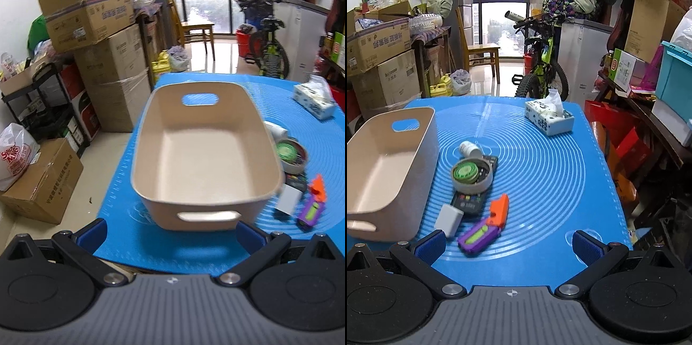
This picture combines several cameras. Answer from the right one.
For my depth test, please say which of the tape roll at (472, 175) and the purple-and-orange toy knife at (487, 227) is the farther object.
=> tape roll
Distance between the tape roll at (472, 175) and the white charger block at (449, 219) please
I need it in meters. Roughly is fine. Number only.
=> 0.10
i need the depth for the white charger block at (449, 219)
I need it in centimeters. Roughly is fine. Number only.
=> 31
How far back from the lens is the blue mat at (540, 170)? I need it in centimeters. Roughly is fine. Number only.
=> 45
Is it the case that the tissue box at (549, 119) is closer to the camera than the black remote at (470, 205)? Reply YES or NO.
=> NO
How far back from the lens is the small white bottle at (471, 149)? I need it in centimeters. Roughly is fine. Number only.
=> 42
